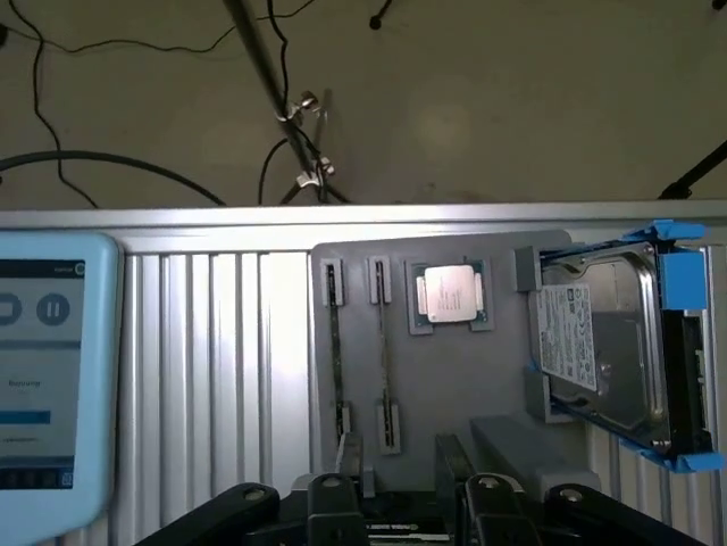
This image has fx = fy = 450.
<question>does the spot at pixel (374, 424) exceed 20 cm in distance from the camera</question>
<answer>Yes.</answer>
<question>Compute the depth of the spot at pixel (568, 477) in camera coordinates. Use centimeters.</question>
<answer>21.3</answer>
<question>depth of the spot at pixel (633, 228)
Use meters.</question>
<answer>0.367</answer>
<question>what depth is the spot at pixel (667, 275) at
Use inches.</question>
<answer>7.9</answer>
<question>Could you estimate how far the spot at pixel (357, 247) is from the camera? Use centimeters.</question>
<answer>35.2</answer>
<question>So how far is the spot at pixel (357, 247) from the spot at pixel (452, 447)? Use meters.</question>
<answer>0.242</answer>
